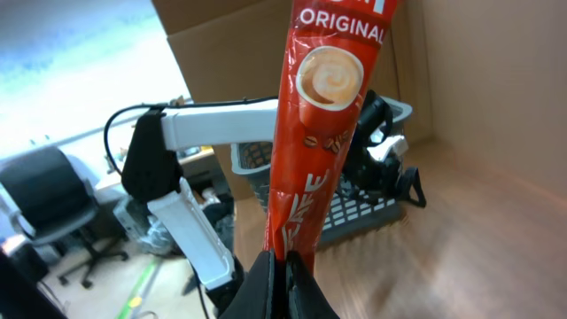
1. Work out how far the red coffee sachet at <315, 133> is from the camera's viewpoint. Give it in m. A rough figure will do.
0.08 meters from the camera.
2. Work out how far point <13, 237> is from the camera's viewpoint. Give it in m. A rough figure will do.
1.96 meters from the camera.
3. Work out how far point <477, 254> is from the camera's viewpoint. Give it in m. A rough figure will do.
0.58 meters from the camera.
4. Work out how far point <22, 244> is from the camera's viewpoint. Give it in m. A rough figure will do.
2.05 meters from the camera.
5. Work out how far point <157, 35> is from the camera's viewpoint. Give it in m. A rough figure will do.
2.19 meters from the camera.
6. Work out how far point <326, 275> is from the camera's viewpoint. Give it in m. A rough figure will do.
0.65 meters from the camera.
